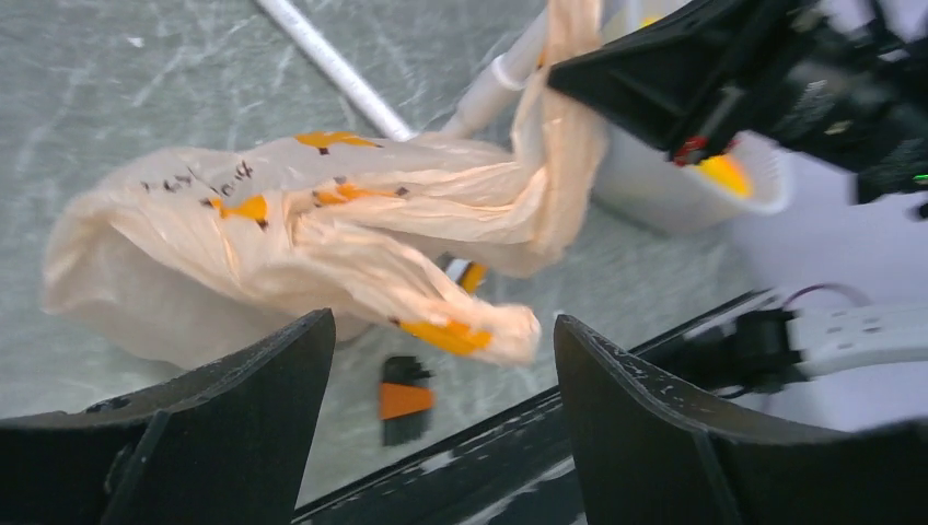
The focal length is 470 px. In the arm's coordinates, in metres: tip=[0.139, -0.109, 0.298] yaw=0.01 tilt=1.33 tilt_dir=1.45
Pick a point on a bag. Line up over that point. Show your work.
Bag: pixel (213, 243)
Where the gripper would land: (286, 409)
Error right in the image ≈ -0.072 m
Error up in the image ≈ 0.045 m
Image right, in the arm's axes = (cos(yaw), sin(yaw)) = (cos(0.01), sin(0.01)) = (1.000, 0.010)
Image up, in the arm's axes = (-sin(yaw), cos(yaw)) = (-0.010, 1.000)
Move = error right * image right + error up * image up = -0.072 * (1.000, 0.010) + 0.045 * (-0.010, 1.000) = (-0.072, 0.044) m
Goal = tip + move = (0.139, -0.109) + (-0.072, 0.044) = (0.067, -0.065) m
Distance to move = sqrt((-0.072)^2 + 0.044^2) = 0.084 m
Lined up before the move (within 0.02 m)? 0.084 >= 0.02, so no
